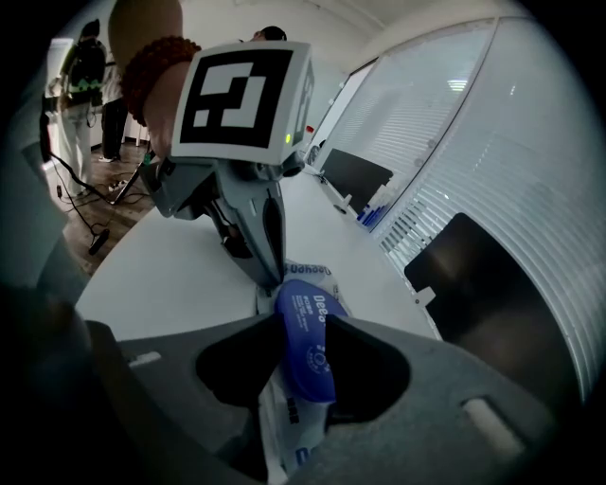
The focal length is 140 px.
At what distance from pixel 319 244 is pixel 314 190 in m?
0.385

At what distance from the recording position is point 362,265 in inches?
12.51

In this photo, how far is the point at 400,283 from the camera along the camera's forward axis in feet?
1.131

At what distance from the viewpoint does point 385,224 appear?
0.508 metres

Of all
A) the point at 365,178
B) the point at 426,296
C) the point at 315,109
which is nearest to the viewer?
the point at 426,296

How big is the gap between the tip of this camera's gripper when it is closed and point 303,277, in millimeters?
73

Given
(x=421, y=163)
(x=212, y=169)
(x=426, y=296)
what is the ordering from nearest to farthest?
(x=212, y=169)
(x=426, y=296)
(x=421, y=163)

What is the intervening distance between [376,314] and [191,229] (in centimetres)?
32.0

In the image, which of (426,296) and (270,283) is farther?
(426,296)

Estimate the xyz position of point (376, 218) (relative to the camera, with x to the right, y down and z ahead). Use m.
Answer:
(0.280, -0.092, 0.518)

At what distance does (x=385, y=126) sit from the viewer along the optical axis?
0.583 m

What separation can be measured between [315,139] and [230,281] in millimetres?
2305

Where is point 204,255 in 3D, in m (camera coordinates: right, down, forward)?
(-0.119, 0.016, 0.150)

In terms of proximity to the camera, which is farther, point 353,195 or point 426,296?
point 353,195

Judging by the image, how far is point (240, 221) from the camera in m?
0.108

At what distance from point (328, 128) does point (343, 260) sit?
2120mm

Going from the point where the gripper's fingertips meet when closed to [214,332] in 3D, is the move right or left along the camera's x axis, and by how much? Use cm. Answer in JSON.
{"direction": "left", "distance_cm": 3.1}

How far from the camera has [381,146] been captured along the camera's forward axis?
1.973ft

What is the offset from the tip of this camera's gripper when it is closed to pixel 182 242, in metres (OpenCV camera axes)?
(-0.142, -0.052, 0.037)

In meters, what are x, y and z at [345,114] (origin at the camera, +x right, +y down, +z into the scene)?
(0.379, -1.190, 1.041)

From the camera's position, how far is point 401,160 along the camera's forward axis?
0.479 meters

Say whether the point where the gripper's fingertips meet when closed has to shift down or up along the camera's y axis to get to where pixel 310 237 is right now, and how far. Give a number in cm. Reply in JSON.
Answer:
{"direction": "up", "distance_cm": 6.3}

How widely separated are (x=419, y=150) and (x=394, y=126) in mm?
259

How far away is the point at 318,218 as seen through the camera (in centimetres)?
39.5

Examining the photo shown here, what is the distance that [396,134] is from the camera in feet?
1.689

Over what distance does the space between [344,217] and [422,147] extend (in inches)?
16.69

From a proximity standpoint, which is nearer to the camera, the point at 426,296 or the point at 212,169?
the point at 212,169
